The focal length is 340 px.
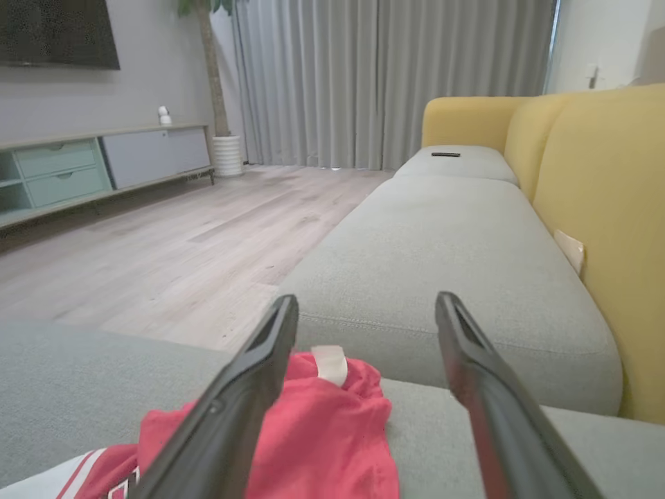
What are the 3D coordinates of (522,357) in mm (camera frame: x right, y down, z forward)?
(259, 147, 435)

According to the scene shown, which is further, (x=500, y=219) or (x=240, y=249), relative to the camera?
(x=240, y=249)

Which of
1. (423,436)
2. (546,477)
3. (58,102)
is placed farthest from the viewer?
(58,102)

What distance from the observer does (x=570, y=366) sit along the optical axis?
16.59 inches

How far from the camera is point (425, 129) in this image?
2.630 meters

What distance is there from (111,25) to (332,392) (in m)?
2.996

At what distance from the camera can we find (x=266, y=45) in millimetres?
3583

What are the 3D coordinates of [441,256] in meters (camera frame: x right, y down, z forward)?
(0.205, 0.014, 0.628)

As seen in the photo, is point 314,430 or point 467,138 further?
point 467,138

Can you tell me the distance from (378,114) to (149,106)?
1989 mm

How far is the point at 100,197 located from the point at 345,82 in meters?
2.380

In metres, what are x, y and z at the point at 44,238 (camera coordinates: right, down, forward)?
(-1.557, -0.055, 1.953)

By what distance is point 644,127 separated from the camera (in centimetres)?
53.0

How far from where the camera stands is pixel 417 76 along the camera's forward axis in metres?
3.226

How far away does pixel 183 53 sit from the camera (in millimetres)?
3101

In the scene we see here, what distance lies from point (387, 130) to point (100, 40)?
233.3 centimetres

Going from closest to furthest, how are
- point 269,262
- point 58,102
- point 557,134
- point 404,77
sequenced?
point 557,134 → point 269,262 → point 58,102 → point 404,77

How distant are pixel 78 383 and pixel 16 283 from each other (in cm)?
151.4

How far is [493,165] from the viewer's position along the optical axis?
64.07 inches

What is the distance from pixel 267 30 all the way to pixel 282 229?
8.543 ft

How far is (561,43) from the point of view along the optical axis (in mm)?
2448

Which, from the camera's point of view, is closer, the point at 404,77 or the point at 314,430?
the point at 314,430

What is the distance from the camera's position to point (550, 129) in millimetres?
1227
